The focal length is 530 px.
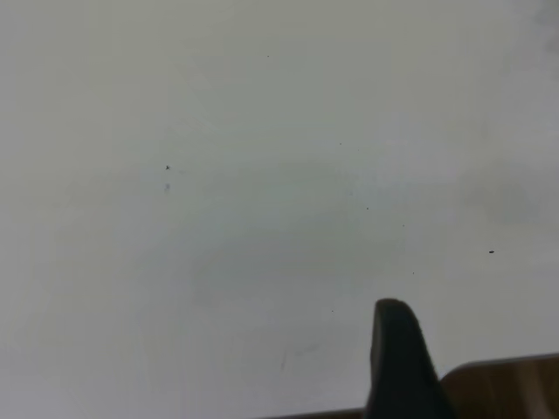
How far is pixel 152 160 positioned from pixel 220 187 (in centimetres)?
5.5

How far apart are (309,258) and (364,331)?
61 millimetres

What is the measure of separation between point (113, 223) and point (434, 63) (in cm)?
26.6

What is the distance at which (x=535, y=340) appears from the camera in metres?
0.36

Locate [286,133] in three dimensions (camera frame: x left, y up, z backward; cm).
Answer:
(-0.1, 6.0, -39.8)

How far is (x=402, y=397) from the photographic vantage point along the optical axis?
0.284 feet

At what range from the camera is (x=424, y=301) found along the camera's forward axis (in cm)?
36.3

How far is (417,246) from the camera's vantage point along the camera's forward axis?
376 millimetres

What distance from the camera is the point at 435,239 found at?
37.8cm

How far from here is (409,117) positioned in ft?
1.31

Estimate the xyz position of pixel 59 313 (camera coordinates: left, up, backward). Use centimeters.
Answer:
(15.2, -6.7, -36.4)

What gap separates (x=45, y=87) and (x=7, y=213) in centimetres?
10.1

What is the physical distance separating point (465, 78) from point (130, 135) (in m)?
0.25

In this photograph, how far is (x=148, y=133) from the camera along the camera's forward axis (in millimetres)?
399

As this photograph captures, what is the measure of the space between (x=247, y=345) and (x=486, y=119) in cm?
23.8

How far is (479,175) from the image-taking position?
391 millimetres

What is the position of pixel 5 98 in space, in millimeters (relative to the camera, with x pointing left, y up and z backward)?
(207, 87, -401)

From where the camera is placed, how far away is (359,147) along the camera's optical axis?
1.297ft
